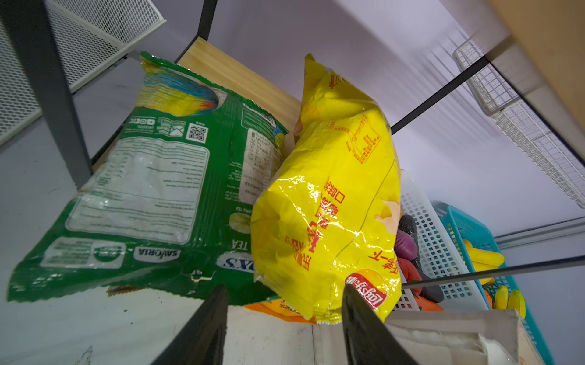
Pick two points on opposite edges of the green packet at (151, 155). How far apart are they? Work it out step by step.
Real size ≈ 14.6 cm
Edges: (142, 286), (158, 58)
Size in the image = √((158 - 142)² + (286 - 58)²) = 229 px
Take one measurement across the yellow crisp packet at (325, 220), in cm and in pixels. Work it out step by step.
Real size ≈ 19.7 cm
Edges: (324, 66), (326, 322)
Size in the image = √((326 - 324)² + (322 - 66)²) = 256 px
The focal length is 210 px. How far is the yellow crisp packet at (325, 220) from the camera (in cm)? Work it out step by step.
Depth = focal length · real size / size in the image = 210 · 19.7 / 256 = 16.2 cm
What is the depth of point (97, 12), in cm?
20.6
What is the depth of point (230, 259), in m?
0.12
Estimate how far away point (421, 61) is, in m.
0.36
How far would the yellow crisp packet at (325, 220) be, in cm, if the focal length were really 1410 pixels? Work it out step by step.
Depth = focal length · real size / size in the image = 1410 · 19.7 / 256 = 108.5 cm
